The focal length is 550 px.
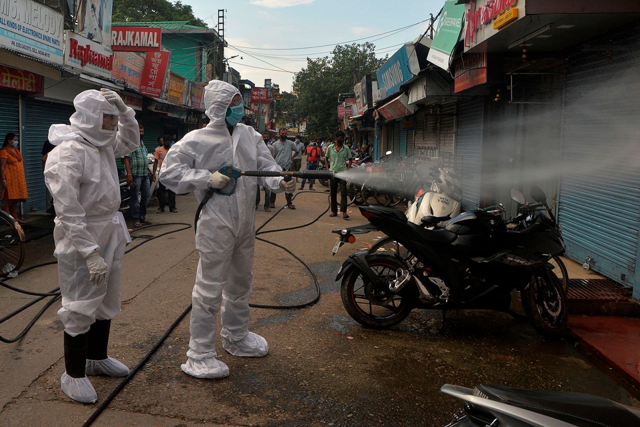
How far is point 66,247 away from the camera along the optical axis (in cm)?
337

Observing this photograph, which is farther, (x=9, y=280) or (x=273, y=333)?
(x=9, y=280)

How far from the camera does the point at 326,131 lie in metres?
44.4

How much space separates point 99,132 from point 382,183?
35.1 ft

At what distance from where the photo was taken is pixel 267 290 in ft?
19.4

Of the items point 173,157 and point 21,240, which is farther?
point 21,240

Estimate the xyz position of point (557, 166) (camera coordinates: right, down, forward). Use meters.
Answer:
(3.37, -0.67, 7.75)

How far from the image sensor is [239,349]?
413cm

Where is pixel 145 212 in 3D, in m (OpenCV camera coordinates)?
(-3.27, -0.01, 10.20)

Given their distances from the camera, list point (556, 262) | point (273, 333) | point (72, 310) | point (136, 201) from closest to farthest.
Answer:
point (72, 310)
point (273, 333)
point (556, 262)
point (136, 201)

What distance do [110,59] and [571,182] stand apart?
36.2 feet

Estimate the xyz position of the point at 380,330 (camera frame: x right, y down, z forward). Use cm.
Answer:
(53, 103, 478)

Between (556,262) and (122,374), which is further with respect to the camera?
(556,262)

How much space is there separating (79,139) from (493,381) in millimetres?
3206

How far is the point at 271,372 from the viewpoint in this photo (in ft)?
12.7

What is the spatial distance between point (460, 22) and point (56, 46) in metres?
7.87

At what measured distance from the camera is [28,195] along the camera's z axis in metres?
11.2

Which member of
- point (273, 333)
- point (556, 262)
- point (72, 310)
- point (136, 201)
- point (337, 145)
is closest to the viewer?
point (72, 310)

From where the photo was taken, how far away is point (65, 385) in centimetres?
338

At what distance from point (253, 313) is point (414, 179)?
916 cm

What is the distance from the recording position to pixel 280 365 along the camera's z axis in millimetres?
3986

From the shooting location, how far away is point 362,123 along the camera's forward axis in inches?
1208

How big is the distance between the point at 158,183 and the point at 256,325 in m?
8.31
